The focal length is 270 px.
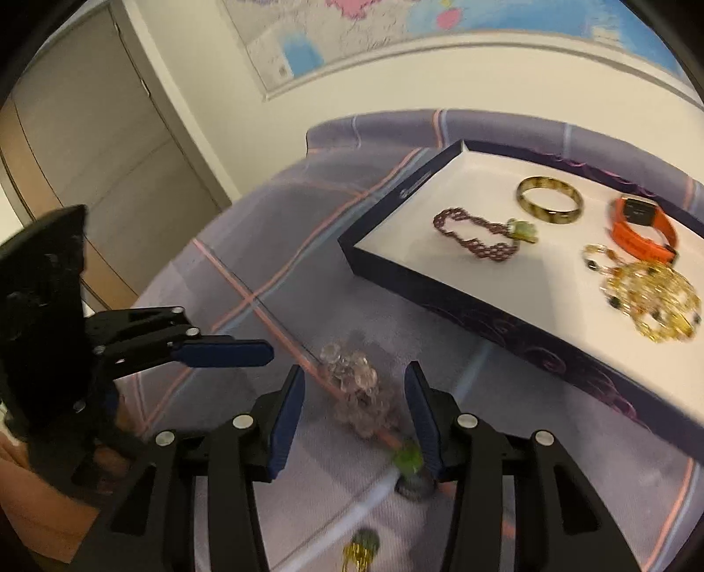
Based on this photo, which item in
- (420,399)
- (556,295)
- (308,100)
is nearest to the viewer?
(420,399)

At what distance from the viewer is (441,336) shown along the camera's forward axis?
142mm

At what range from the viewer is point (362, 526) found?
9.2 cm

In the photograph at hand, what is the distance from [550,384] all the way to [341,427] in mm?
108

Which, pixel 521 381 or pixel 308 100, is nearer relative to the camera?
pixel 521 381

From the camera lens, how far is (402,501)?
96mm

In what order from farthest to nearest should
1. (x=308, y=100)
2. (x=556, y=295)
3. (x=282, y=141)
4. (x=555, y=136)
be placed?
(x=282, y=141) → (x=308, y=100) → (x=555, y=136) → (x=556, y=295)

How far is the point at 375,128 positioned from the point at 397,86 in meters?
0.083

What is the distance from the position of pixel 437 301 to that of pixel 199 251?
0.334 m

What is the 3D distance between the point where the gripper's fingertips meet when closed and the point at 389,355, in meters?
0.027

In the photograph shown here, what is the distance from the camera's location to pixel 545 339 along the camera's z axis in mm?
93

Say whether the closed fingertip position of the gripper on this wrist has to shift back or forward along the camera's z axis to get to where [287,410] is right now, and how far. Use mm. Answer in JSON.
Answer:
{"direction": "back", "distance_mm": 39}

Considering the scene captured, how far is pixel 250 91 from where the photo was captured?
1.696 ft

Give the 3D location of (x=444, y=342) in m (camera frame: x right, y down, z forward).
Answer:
(0.049, 0.020, 0.139)

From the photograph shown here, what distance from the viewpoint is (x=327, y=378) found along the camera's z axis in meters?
0.149

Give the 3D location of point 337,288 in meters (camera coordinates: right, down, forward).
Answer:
(-0.011, -0.012, 0.192)

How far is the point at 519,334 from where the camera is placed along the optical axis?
10.5 cm

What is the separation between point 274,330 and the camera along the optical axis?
18.6 cm

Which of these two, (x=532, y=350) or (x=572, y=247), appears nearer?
(x=532, y=350)

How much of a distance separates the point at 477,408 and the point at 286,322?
0.136m

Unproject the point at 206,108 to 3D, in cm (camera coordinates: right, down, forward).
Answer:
(-58.3, -78.1, 73.7)

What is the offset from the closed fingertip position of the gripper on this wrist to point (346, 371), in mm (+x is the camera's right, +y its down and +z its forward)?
(-5, 0, 15)

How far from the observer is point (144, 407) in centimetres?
18.1

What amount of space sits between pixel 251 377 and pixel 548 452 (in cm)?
16.7

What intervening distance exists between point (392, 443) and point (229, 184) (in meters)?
1.417

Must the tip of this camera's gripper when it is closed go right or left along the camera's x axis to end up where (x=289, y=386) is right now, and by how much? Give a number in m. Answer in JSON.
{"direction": "left", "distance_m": 0.026}

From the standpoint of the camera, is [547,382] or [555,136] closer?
[547,382]
